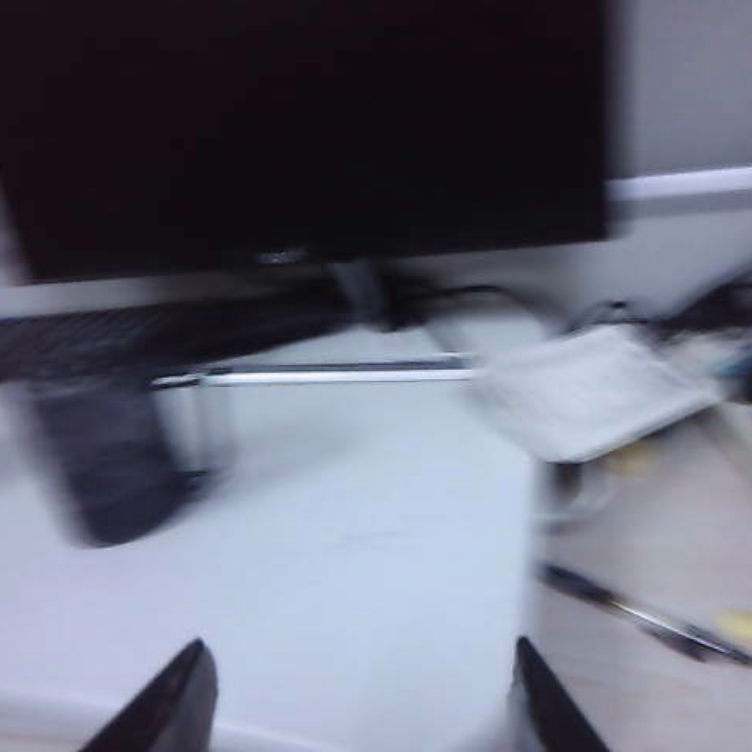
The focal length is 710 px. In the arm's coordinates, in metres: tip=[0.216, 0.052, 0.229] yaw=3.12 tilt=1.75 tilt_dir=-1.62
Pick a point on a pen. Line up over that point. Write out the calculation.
Pen: at (688, 638)
Going straight down, the gripper lands: below the image
Offset right in the image ≈ 0.110 m
Offset up in the image ≈ 0.221 m
Image right, in the arm's axes = (cos(yaw), sin(yaw)) = (cos(3.12), sin(3.12)) = (-1.000, 0.022)
Image up, in the arm's axes = (-sin(yaw), cos(yaw)) = (-0.022, -1.000)
Move = offset right · image right + offset up · image up = 0.110 · (-1.000, 0.022) + 0.221 · (-0.022, -1.000) = (-0.115, -0.219) m
Target = tip + move = (0.216, 0.052) + (-0.115, -0.219) = (0.101, -0.167) m
Length of the move = √((-0.115)² + (-0.219)²) = 0.247 m
Lined up before moving (within 0.02 m)? 0.247 ≥ 0.02, so no
